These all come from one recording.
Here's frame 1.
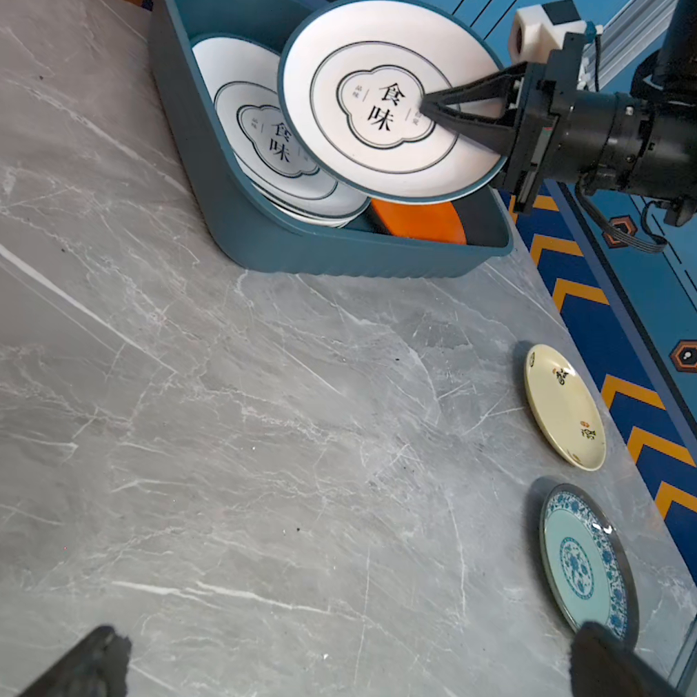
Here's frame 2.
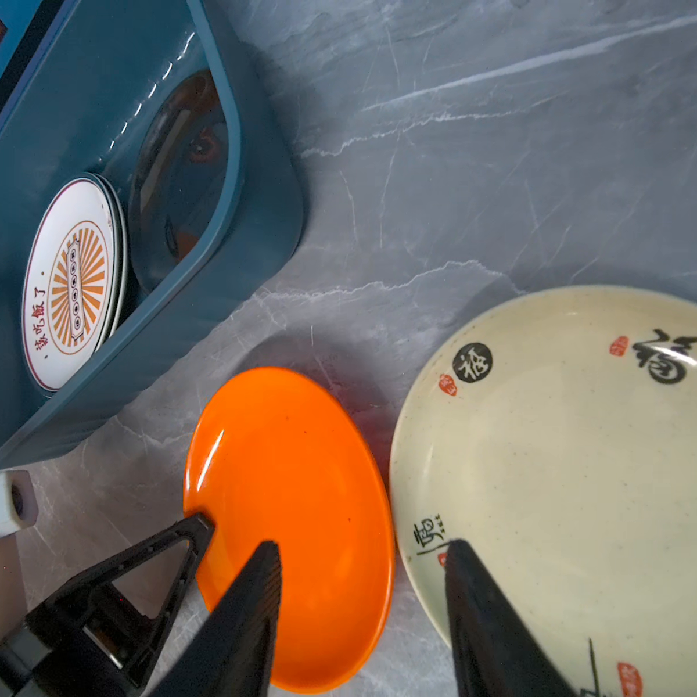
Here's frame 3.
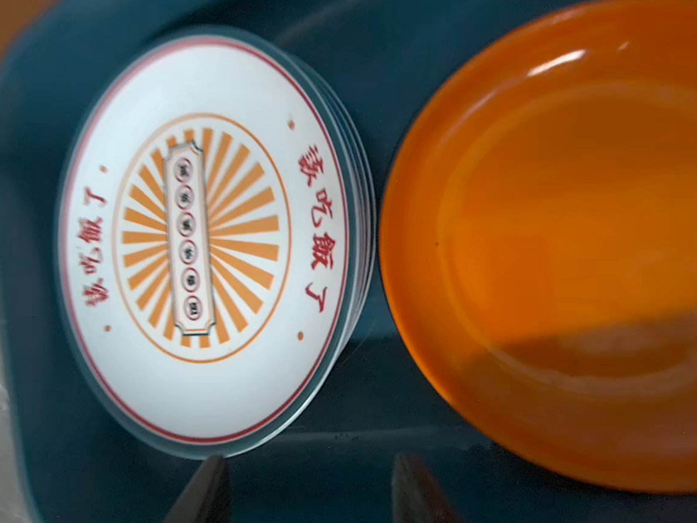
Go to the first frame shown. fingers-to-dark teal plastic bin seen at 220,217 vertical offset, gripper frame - 4.2 cm up
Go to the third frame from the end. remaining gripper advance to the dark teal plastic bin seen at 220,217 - 27.0 cm
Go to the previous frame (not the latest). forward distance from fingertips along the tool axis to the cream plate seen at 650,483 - 4.3 cm
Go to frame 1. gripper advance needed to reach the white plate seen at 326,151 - 31.5 cm
